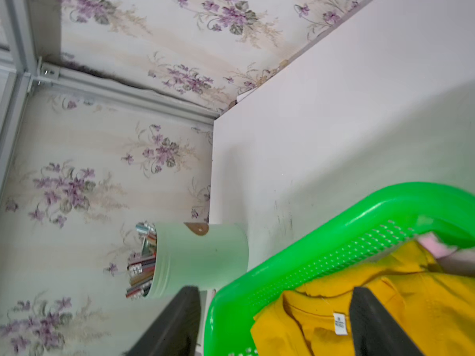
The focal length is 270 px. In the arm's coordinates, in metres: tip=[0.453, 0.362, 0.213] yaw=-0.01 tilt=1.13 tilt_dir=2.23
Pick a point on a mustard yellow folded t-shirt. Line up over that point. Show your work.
Mustard yellow folded t-shirt: pixel (442, 324)
Going straight down, the gripper lands at: (455, 275)
Gap right in the image ≈ -0.012 m
Gap up in the image ≈ -0.030 m
Image right, in the arm's axes = (cos(yaw), sin(yaw)) = (cos(-0.01), sin(-0.01)) = (1.000, -0.010)
Image up, in the arm's axes = (-sin(yaw), cos(yaw)) = (0.010, 1.000)
Move = gap right × image right + gap up × image up = -0.012 × (1.000, -0.010) + (-0.030) × (0.010, 1.000) = (-0.012, -0.030) m
Goal = tip + move = (0.453, 0.362) + (-0.012, -0.030) = (0.441, 0.332) m
Distance to move = √((-0.012)² + (-0.030)²) = 0.032 m
Lined up to begin with (within 0.02 m)? 0.032 ≥ 0.02, so no
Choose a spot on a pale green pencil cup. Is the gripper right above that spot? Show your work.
Pale green pencil cup: pixel (204, 259)
Going straight down, the gripper lands at: (455, 275)
Gap right in the image ≈ -0.338 m
Gap up in the image ≈ -0.001 m
Image right, in the arm's axes = (cos(yaw), sin(yaw)) = (cos(-0.01), sin(-0.01)) = (1.000, -0.010)
Image up, in the arm's axes = (-sin(yaw), cos(yaw)) = (0.010, 1.000)
Move = gap right × image right + gap up × image up = -0.338 × (1.000, -0.010) + (-0.001) × (0.010, 1.000) = (-0.338, 0.002) m
Goal = tip + move = (0.453, 0.362) + (-0.338, 0.002) = (0.115, 0.364) m
Distance to move = √((-0.338)² + 0.002²) = 0.338 m
Lined up (within 0.02 m)? 0.338 ≥ 0.02, so no
